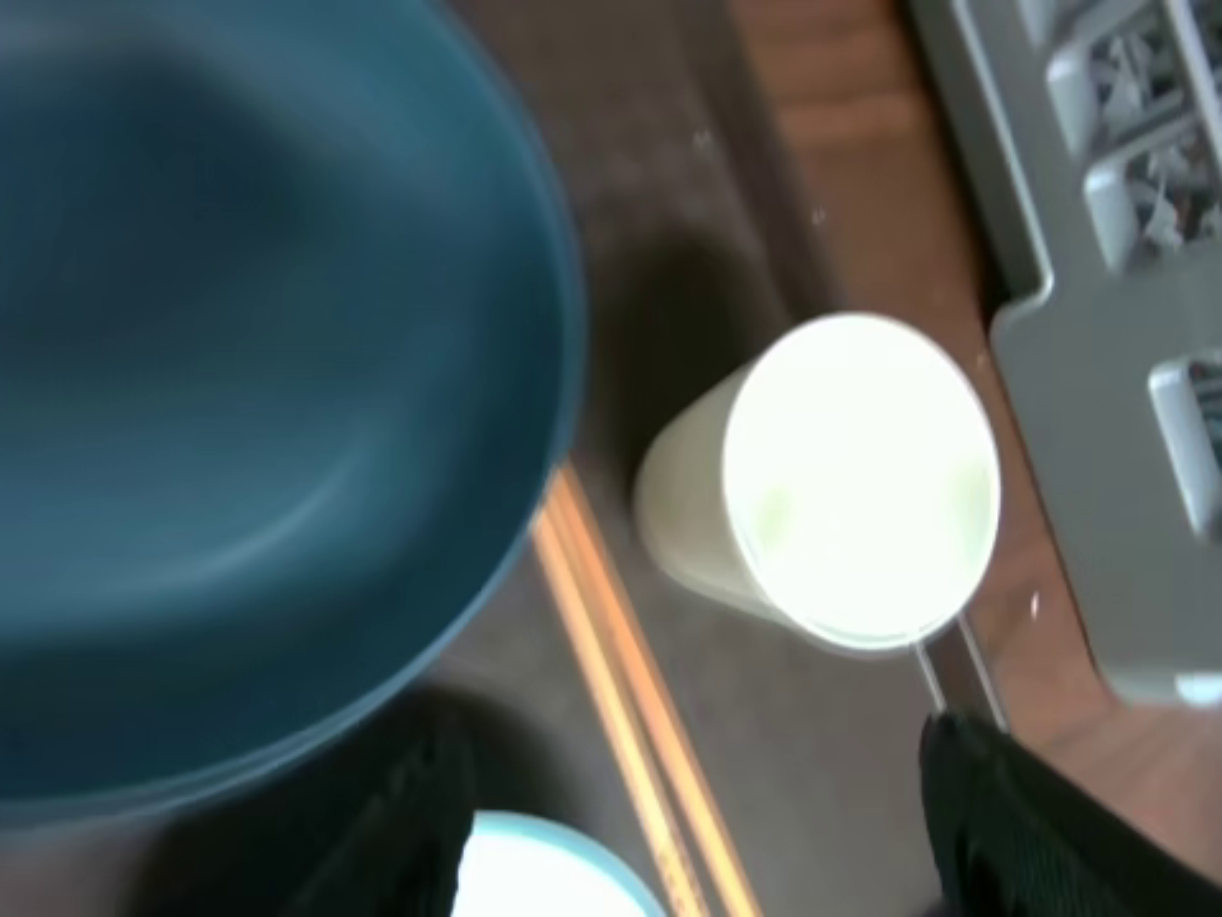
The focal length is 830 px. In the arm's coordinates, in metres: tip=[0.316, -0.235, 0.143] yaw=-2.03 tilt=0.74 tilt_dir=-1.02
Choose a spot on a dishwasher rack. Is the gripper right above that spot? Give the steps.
Dishwasher rack: pixel (1220, 143)
Spot straight below the gripper: (451, 656)
Gap right in the picture: about 0.193 m
Gap up in the picture: about 0.148 m
Picture right, in the arm's axes = (cos(yaw), sin(yaw)) = (cos(-2.03), sin(-2.03)) = (-0.443, -0.896)
Picture up, in the arm's axes = (-sin(yaw), cos(yaw)) = (0.896, -0.443)
Move = gap right * picture right + gap up * picture up = 0.193 * (-0.443, -0.896) + 0.148 * (0.896, -0.443) = (0.047, -0.238) m
Goal = tip + move = (0.316, -0.235) + (0.047, -0.238) = (0.363, -0.473) m
Length of the move = sqrt(0.047^2 + (-0.238)^2) = 0.243 m
Lined up (within 0.02 m)? 0.243 >= 0.02, so no
